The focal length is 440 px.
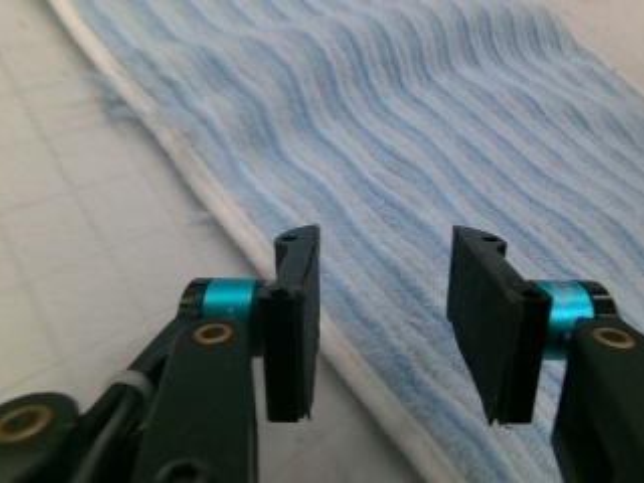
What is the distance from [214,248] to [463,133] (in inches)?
4.84

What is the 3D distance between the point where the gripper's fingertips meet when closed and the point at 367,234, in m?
0.03

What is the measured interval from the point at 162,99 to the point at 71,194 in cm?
5.1

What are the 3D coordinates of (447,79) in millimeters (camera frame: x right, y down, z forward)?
(63, -81, 215)

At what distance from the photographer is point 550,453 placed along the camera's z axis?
0.10 m

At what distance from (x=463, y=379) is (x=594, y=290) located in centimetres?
5.4

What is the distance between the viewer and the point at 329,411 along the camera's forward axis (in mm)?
110

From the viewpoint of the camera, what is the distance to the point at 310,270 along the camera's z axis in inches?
3.32

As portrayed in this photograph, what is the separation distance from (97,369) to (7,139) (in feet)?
0.27

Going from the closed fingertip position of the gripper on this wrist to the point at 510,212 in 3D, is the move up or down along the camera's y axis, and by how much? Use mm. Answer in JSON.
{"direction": "up", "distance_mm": 19}

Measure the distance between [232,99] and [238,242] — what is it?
2.63 inches

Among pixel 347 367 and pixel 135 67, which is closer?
pixel 347 367

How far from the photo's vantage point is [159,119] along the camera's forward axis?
0.15 metres

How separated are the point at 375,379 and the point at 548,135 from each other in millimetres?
158

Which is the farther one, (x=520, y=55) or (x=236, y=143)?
(x=520, y=55)

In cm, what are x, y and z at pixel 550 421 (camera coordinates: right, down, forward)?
(5.4, 4.3, 10.1)

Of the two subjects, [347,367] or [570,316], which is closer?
[570,316]

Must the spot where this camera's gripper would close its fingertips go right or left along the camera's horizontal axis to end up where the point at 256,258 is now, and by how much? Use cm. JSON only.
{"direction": "left", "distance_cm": 3.5}

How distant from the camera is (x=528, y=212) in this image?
0.559ft

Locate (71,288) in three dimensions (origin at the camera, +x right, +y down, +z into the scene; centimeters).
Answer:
(-6.4, 1.2, 11.4)

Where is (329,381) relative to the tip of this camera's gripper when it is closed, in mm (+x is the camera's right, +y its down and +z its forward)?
(-14, 29, 2)

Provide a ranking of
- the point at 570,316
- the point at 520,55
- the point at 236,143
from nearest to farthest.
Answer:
the point at 570,316 → the point at 236,143 → the point at 520,55

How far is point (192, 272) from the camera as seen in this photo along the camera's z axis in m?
0.12

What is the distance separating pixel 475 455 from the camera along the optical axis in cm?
11.0

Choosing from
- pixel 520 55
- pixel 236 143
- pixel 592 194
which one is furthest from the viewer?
pixel 520 55

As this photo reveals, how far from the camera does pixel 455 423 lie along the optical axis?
0.374 ft

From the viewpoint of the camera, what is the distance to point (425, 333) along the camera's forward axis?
0.13 meters
